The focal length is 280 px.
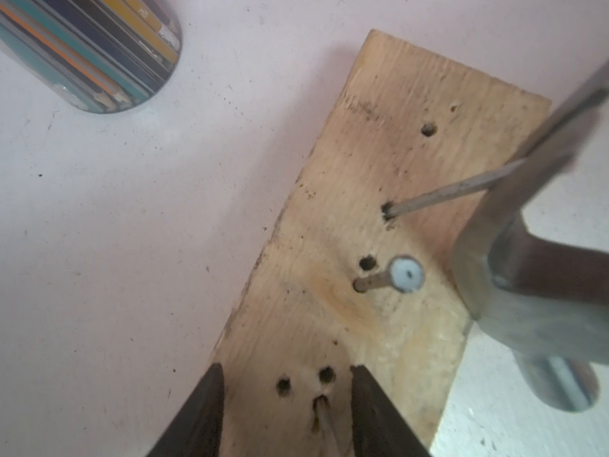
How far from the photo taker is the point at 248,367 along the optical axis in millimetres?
102

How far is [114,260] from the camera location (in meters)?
0.142

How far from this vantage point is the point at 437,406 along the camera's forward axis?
0.102 meters

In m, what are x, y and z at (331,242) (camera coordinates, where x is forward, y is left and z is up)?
(0.110, -0.010, -0.005)

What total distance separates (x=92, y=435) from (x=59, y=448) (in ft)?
0.055

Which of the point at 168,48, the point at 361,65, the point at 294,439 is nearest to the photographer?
the point at 294,439

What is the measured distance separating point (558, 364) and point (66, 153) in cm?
24.4

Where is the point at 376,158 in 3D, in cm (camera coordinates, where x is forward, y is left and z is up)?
(11.5, -2.9, 2.7)

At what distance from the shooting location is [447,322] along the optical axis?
105 mm

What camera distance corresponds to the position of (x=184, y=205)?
147 millimetres

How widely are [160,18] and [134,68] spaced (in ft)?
0.094

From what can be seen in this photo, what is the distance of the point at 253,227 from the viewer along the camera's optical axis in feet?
0.479

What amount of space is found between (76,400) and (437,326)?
170mm

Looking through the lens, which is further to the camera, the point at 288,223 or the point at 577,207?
the point at 577,207

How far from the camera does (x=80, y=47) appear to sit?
0.377 feet

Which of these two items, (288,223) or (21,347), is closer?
(288,223)

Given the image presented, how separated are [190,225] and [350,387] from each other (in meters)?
0.105

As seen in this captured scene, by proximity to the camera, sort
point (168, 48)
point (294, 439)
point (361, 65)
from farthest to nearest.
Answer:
point (168, 48) > point (361, 65) > point (294, 439)

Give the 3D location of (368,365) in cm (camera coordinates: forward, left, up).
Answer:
(10.3, -2.3, -4.6)

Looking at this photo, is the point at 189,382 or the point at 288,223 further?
the point at 189,382

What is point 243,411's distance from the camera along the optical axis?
0.324 feet

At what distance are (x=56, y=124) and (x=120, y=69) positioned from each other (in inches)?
2.46

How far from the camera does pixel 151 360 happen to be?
135 mm
